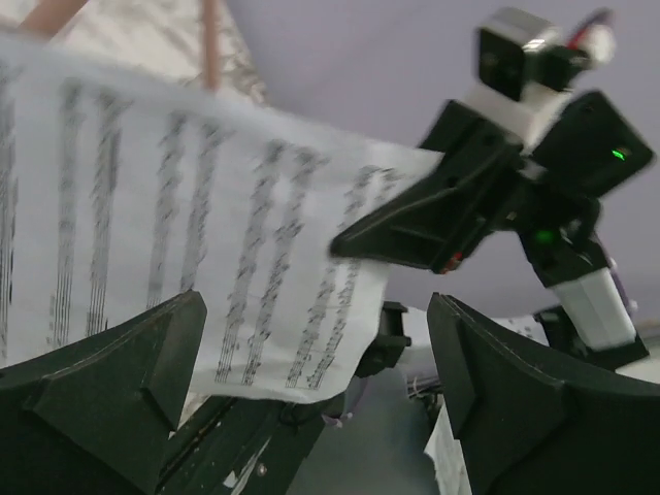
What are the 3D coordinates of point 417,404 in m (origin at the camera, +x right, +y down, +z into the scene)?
(0.180, 0.327, 0.866)

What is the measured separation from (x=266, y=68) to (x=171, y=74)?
29.1 cm

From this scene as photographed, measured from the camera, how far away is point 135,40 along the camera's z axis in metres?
0.496

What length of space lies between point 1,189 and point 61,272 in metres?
0.046

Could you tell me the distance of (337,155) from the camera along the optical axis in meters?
0.219

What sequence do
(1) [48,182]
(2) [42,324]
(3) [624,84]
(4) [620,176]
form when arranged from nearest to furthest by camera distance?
(1) [48,182], (2) [42,324], (4) [620,176], (3) [624,84]

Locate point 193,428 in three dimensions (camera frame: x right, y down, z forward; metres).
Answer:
(-0.134, 0.169, 0.385)

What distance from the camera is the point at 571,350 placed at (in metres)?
0.511

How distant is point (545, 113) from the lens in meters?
0.251

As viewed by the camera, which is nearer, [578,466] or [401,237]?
[578,466]

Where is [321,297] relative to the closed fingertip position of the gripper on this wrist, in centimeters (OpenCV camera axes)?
(-0.1, 1.0, 10.9)

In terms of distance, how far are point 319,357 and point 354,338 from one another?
0.028 meters

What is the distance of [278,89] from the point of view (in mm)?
790

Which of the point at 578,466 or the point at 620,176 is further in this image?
the point at 620,176

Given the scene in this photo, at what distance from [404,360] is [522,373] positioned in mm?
453

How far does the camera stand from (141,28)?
1.688ft

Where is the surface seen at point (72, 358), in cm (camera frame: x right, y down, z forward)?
(-5.6, 2.3, 8.5)

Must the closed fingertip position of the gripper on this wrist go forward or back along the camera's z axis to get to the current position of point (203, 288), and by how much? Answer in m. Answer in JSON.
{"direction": "forward", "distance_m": 0.080}

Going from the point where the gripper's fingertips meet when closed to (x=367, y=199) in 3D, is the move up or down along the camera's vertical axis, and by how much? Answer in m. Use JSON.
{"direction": "up", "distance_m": 0.050}

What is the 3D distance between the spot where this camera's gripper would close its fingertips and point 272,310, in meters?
0.109

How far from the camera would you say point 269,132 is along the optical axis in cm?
20.3

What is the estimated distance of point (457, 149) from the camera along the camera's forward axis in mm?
254

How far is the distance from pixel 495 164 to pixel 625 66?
1.751 feet

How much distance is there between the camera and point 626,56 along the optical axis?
1.931 feet

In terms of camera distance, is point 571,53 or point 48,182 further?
point 571,53

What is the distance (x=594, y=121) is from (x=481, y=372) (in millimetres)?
257

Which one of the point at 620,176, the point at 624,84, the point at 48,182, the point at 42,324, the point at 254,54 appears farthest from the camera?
the point at 254,54
